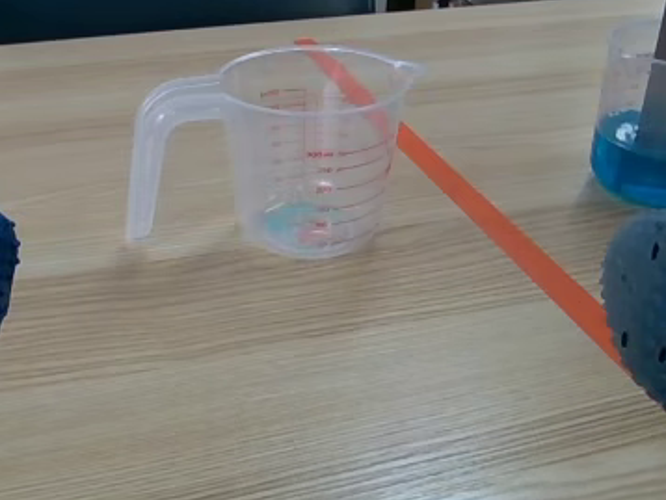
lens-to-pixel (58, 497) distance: 9.5 inches
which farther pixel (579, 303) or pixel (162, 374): pixel (579, 303)
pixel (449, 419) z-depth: 11.4 inches
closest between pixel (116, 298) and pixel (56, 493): pixel (56, 493)
